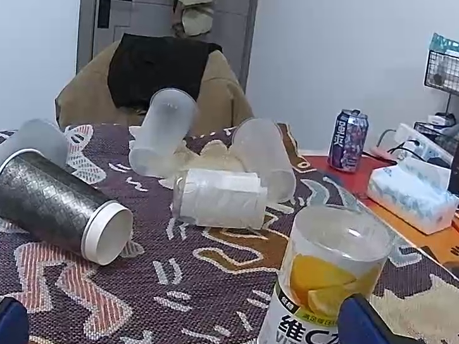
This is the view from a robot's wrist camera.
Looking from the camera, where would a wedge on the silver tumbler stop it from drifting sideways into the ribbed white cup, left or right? right
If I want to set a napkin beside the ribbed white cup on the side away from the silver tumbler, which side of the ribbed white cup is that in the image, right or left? right
